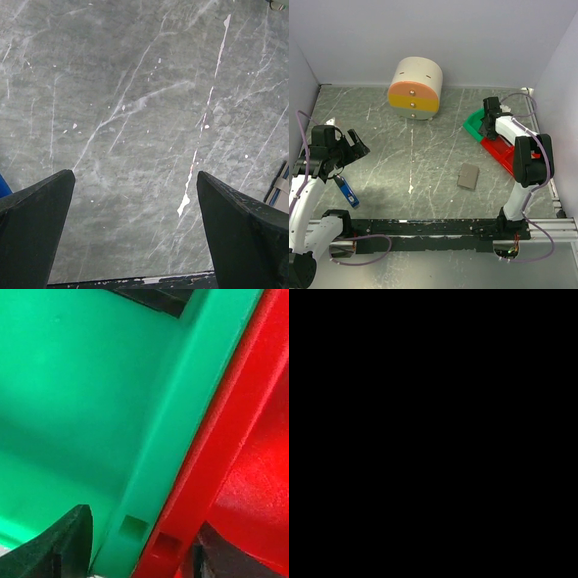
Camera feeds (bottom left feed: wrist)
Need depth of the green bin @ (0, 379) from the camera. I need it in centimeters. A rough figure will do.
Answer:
The green bin @ (0, 379) sits about 18 centimeters away.
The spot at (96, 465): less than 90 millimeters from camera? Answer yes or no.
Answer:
no
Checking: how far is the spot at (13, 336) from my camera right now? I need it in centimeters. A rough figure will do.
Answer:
That's 17 centimeters.
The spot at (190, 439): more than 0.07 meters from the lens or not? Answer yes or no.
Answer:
yes
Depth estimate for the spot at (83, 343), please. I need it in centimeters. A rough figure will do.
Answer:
Close to 17 centimeters.
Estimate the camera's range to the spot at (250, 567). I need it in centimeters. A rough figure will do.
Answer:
About 9 centimeters.
